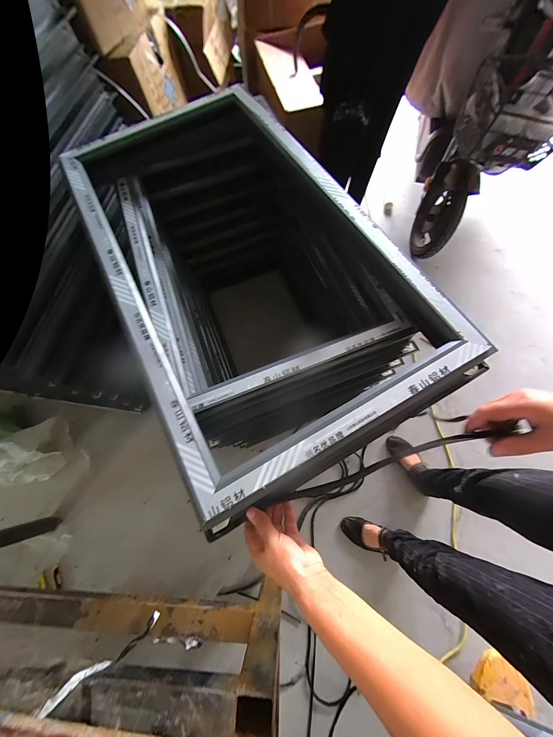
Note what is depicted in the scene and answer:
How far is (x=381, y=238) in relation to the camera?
0.46 m

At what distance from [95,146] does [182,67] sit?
2.646ft

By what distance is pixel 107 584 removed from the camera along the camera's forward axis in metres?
0.97

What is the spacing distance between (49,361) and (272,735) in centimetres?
101.0

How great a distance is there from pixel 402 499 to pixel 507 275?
4.797ft

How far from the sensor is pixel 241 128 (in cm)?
74.0

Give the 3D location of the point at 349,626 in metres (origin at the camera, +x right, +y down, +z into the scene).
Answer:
(0.078, 0.277, 0.269)

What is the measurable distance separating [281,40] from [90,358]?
170.2cm

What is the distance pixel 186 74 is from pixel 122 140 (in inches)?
28.45

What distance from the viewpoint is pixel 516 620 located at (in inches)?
15.81

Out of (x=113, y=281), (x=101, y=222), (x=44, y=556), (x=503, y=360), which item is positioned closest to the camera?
(x=113, y=281)

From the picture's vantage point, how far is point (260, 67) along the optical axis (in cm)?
113.9

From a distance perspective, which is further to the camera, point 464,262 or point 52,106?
point 464,262

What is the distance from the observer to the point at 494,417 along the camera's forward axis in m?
0.31

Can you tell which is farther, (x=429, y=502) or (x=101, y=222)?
(x=429, y=502)

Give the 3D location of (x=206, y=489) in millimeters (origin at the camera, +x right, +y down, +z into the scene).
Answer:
(-94, 163, 337)

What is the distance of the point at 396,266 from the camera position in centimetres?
43.6

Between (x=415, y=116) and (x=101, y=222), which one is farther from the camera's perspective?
(x=415, y=116)

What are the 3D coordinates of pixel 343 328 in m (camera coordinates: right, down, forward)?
(0.195, -0.117, 0.732)

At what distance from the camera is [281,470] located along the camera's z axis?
0.34 m

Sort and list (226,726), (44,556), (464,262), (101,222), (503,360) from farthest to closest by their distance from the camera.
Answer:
1. (464,262)
2. (503,360)
3. (44,556)
4. (101,222)
5. (226,726)

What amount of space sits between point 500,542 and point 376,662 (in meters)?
1.01

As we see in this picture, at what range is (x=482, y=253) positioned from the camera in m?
1.42
